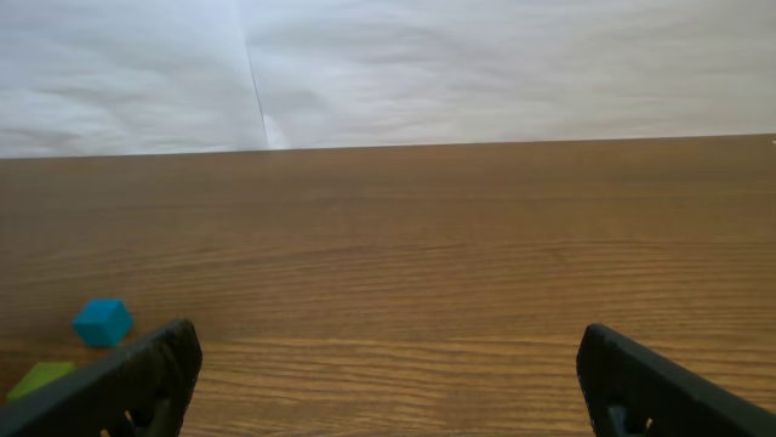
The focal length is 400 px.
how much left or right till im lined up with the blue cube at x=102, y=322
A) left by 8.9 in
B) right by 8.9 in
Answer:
A
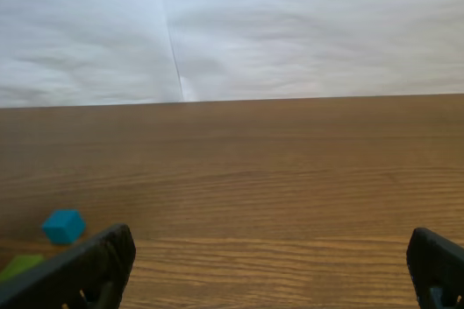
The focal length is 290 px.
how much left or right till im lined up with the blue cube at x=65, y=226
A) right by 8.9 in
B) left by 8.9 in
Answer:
B
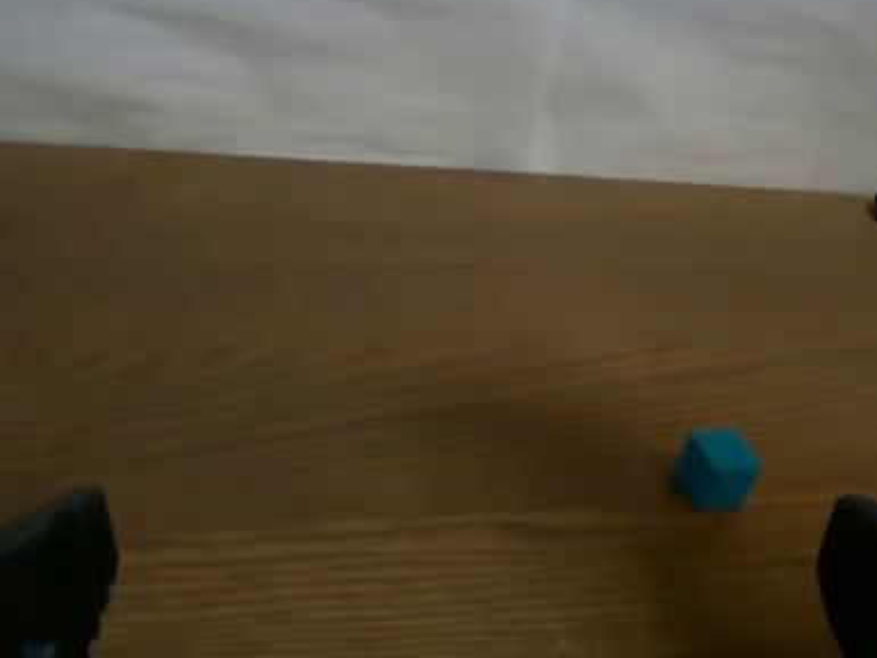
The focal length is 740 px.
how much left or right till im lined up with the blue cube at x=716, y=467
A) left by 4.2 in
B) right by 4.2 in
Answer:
B
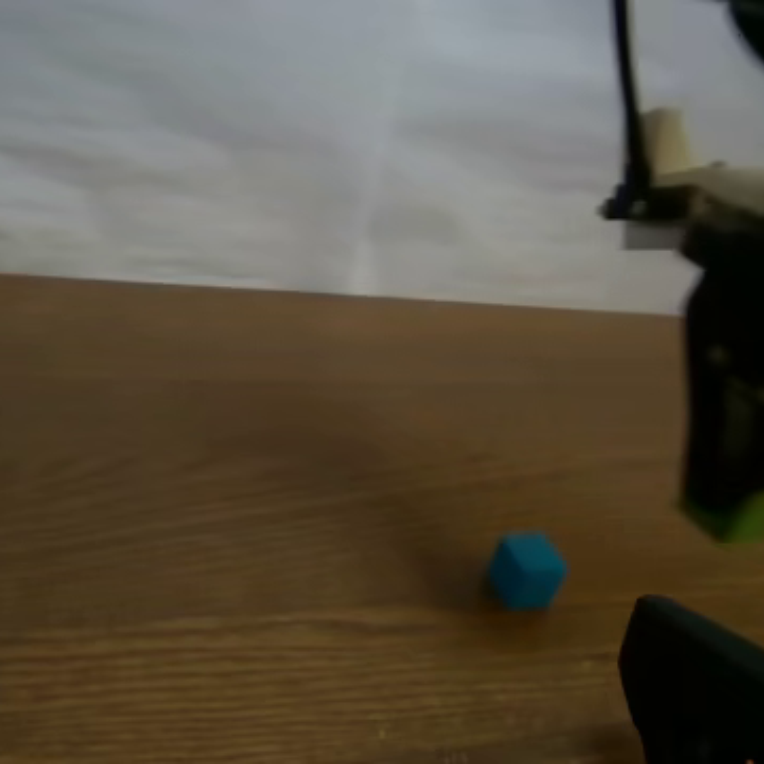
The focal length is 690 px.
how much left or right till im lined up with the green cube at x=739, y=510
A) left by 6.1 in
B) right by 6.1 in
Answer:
B
